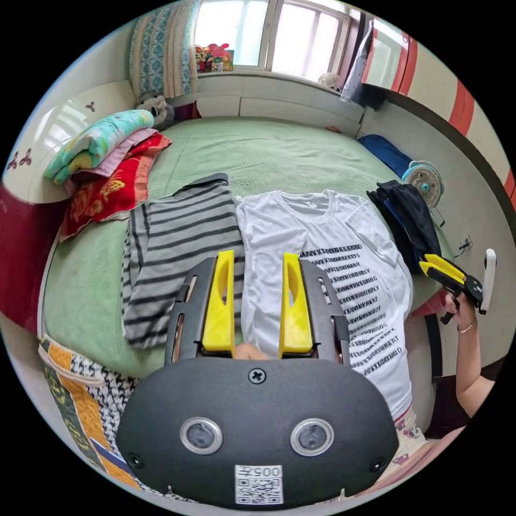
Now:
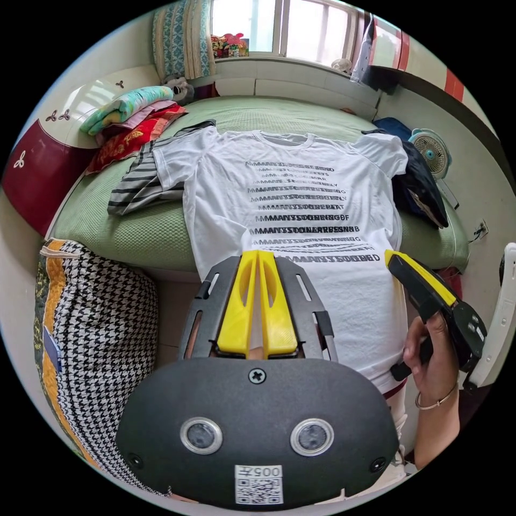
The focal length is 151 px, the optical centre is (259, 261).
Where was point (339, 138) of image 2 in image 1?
[351, 188]
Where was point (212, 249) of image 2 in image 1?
hidden
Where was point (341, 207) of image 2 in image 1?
[374, 298]
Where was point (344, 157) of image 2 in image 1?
[364, 221]
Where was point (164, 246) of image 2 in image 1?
hidden
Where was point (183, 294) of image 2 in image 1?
hidden
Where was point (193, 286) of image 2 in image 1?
hidden
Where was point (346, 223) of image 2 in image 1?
[377, 312]
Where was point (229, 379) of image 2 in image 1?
on the gripper
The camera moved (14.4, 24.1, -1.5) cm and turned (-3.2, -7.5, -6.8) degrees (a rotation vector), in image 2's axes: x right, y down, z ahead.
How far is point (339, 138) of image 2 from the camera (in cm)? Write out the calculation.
Same point in image 1: (351, 188)
Lens distortion: too large to triangulate
Depth ≈ 46.6 cm
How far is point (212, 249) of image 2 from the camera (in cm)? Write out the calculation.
Same point in image 1: hidden, so can't triangulate
Depth ≈ 28.2 cm
